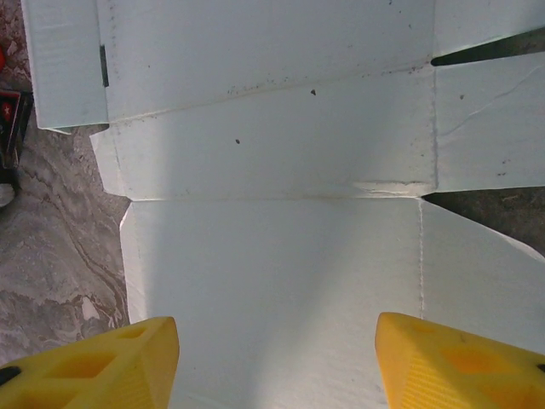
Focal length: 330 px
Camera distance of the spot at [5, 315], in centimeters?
32.9 centimeters.
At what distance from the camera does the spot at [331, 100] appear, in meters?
Looks like 0.125 meters.
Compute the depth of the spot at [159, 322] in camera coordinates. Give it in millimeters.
Looks like 85 millimeters.
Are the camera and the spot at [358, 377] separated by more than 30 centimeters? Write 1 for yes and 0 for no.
0
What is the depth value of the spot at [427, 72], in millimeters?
About 107 millimeters.
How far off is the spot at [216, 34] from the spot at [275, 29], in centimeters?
The distance is about 3.1 centimeters.
